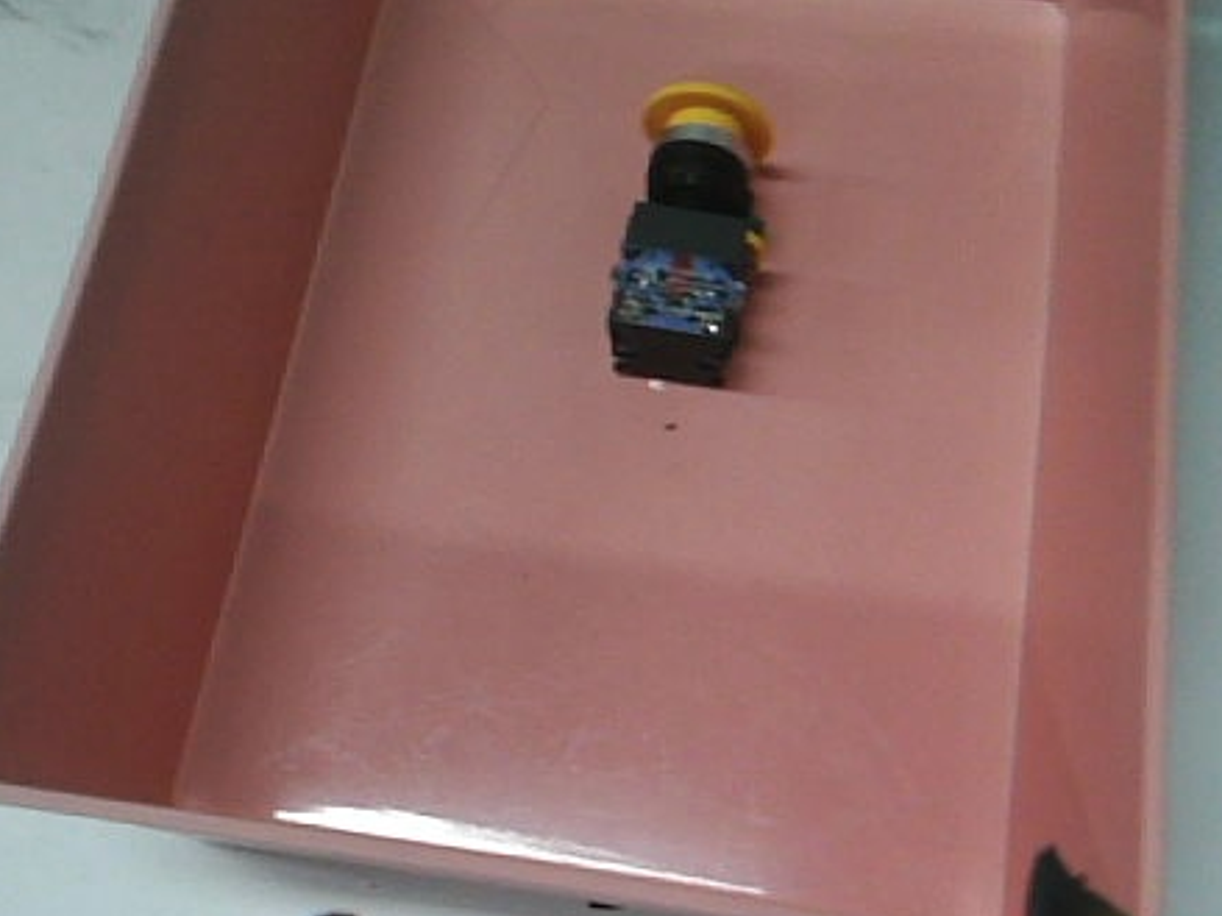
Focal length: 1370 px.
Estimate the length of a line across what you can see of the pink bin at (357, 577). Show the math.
Actual span ~ 23.5 cm
Edges: (18, 446), (1167, 479)
Span in the image = sqrt((1167 - 18)**2 + (479 - 446)**2) = 1149 px
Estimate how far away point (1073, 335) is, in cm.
36.5
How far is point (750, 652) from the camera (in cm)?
36.8
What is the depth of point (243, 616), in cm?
37.3
